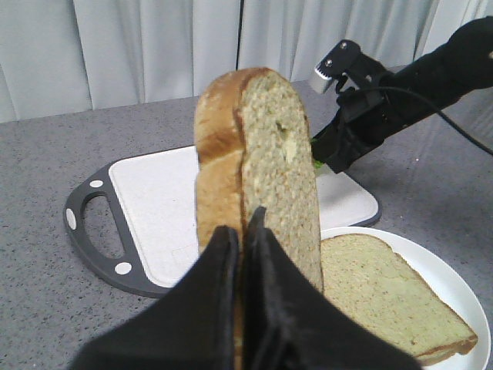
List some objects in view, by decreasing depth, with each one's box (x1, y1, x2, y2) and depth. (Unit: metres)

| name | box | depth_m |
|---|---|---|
| white cutting board | [65, 146, 380, 296] | 0.472 |
| white plate | [321, 227, 491, 370] | 0.375 |

